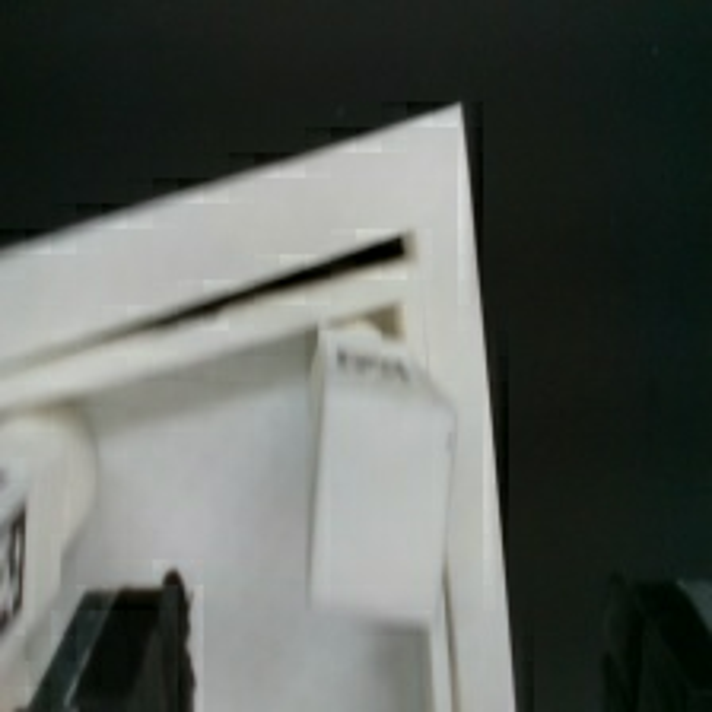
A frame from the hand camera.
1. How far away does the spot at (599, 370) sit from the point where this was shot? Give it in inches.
Roughly 8.3 in.
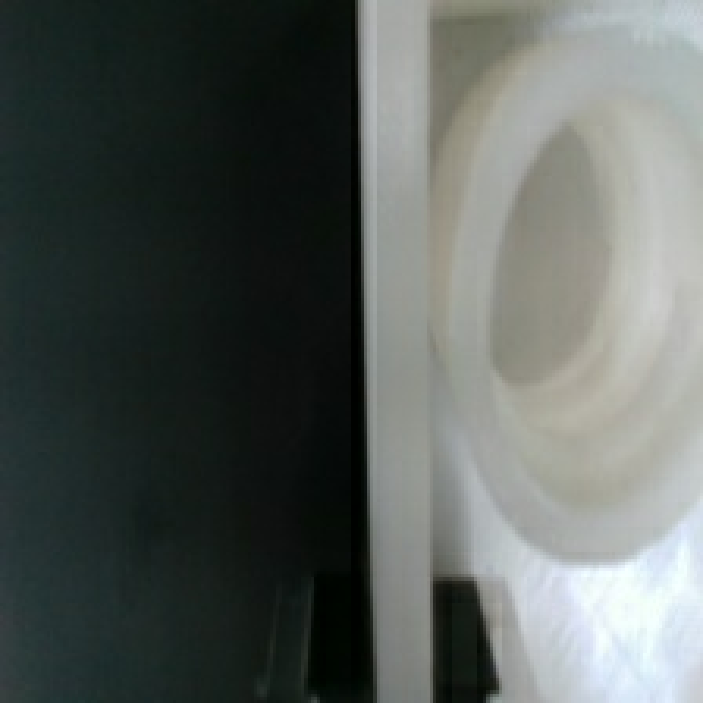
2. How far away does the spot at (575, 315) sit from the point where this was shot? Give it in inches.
Roughly 3.0 in.
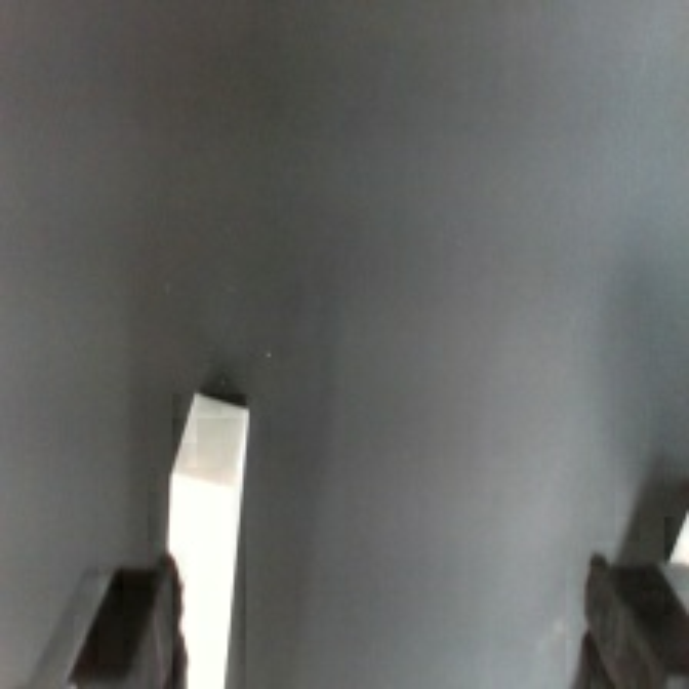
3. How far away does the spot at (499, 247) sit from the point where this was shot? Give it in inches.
Roughly 6.9 in.
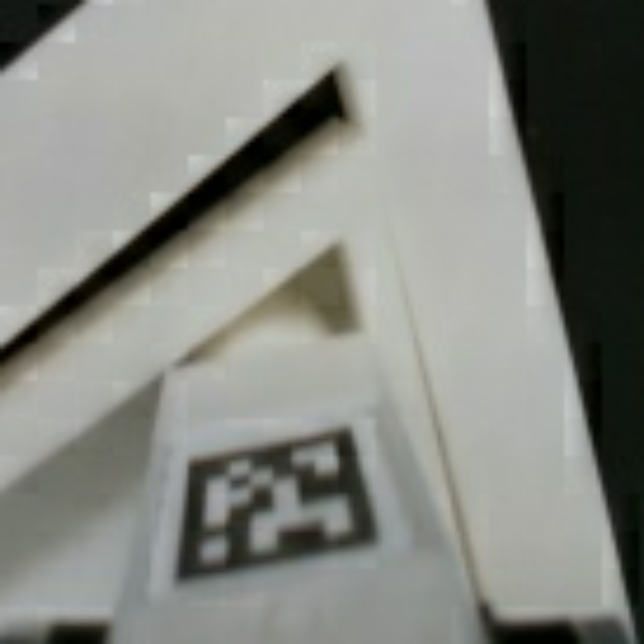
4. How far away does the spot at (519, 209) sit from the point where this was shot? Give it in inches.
Roughly 4.4 in.
